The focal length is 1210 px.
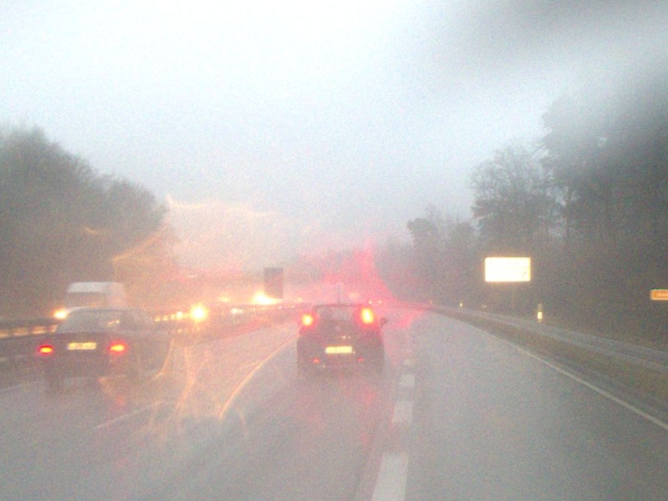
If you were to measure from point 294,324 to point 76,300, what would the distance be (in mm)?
4076

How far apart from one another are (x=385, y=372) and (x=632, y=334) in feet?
73.5

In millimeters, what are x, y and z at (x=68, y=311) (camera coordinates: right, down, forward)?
(-4323, 956, 20249)

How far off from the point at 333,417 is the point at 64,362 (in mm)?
4969

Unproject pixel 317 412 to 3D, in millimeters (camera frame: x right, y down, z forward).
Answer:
(-312, 2816, 22161)

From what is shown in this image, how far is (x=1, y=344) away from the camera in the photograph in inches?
798

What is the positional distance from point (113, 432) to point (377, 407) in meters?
4.83

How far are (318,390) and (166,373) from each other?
311cm

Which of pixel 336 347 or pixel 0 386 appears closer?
pixel 0 386

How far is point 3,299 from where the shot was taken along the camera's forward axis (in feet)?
66.7

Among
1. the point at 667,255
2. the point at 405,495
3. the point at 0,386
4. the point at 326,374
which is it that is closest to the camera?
the point at 405,495

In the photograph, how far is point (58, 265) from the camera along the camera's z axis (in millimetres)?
20086

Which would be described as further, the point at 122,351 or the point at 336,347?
the point at 336,347

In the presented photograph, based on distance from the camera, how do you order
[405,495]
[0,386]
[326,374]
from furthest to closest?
[326,374], [0,386], [405,495]

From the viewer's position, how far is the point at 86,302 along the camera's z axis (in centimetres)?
2038

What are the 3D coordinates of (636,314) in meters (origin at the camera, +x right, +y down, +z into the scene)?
(10.73, 2.14, 42.54)

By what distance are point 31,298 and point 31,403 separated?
64.6 inches

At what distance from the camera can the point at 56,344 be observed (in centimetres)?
2026

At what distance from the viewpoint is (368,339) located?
22390mm

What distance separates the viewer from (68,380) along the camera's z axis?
20.2 meters

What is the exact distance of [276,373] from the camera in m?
22.3

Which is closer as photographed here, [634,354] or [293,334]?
[293,334]

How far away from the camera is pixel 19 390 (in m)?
20.2
